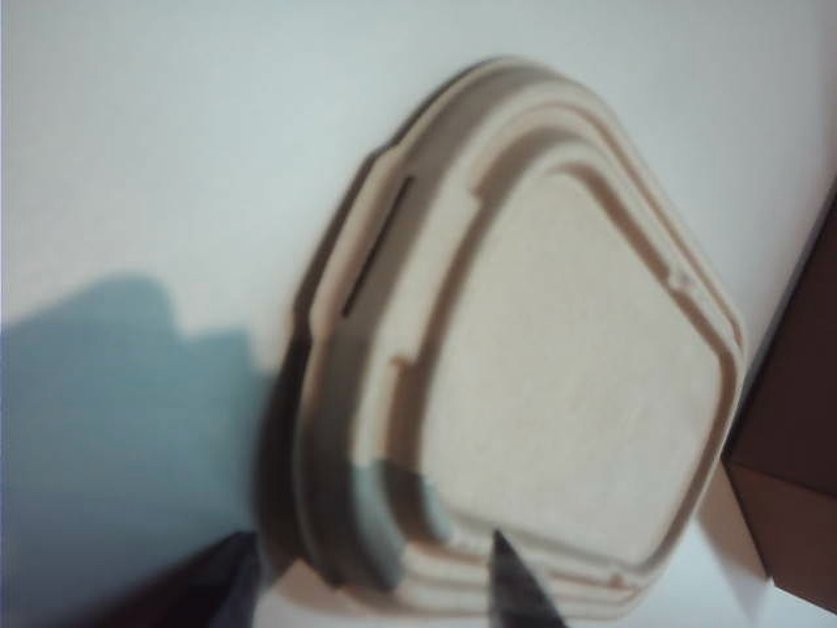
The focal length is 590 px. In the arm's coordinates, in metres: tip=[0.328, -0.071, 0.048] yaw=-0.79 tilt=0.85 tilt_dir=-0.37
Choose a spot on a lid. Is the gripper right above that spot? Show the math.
Lid: at (525, 372)
Where the gripper would land: (336, 531)
Gap right in the picture ≈ 0.050 m
Gap up in the picture ≈ 0.018 m
Picture right, in the arm's axes = (cos(yaw), sin(yaw)) = (cos(-0.79), sin(-0.79)) = (0.704, -0.710)
Picture up, in the arm's axes = (-sin(yaw), cos(yaw)) = (0.710, 0.704)
Move = gap right · picture right + gap up · picture up = 0.050 · (0.704, -0.710) + 0.018 · (0.710, 0.704) = (0.048, -0.023) m
Goal = tip + move = (0.328, -0.071) + (0.048, -0.023) = (0.376, -0.094) m
Distance to move = √(0.048² + (-0.023)²) = 0.053 m
Lined up (within 0.02 m)? 0.053 ≥ 0.02, so no
